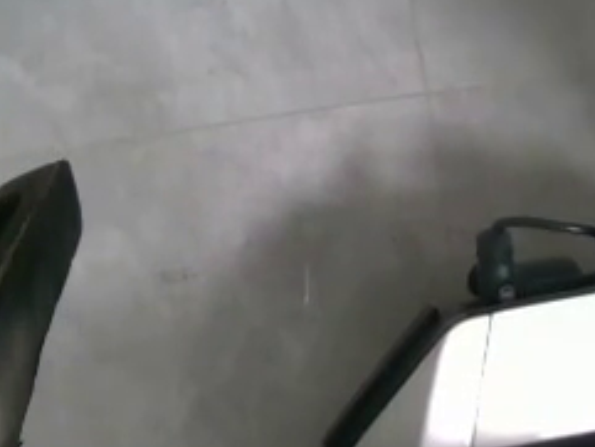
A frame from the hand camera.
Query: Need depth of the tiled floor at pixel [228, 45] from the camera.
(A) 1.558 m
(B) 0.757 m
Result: (B) 0.757 m
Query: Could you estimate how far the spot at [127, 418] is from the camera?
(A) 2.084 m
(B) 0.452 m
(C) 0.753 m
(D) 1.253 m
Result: (C) 0.753 m
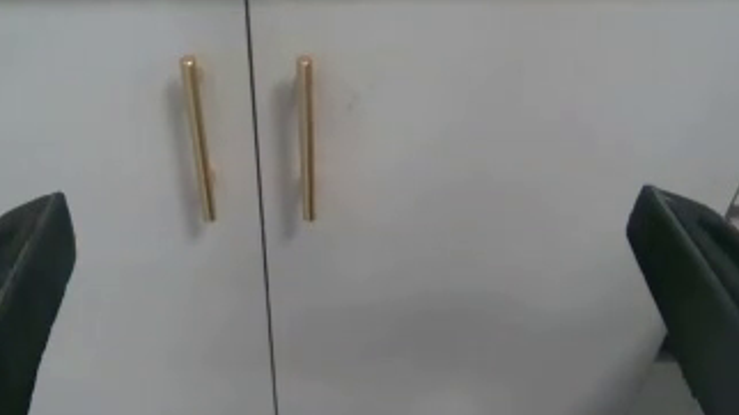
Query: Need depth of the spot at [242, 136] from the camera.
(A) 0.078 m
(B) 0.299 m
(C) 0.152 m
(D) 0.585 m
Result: (D) 0.585 m
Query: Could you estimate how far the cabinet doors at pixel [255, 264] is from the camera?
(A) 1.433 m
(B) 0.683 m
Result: (B) 0.683 m
